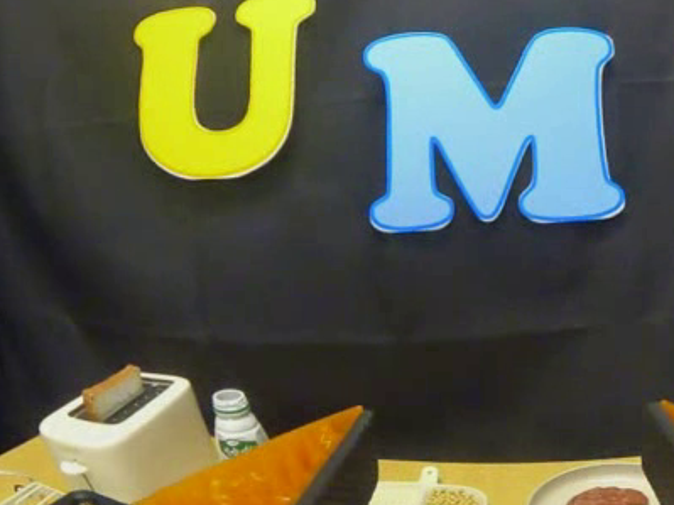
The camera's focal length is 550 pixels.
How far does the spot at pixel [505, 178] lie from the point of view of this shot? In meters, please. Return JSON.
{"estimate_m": 0.694}
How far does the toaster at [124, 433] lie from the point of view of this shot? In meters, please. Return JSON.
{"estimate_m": 0.527}
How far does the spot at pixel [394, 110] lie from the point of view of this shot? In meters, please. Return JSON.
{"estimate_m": 0.726}
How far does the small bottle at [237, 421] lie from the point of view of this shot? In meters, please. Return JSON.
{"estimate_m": 0.552}
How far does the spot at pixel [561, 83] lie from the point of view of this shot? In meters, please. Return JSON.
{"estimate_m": 0.654}
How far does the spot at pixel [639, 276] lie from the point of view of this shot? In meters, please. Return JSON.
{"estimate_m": 0.662}
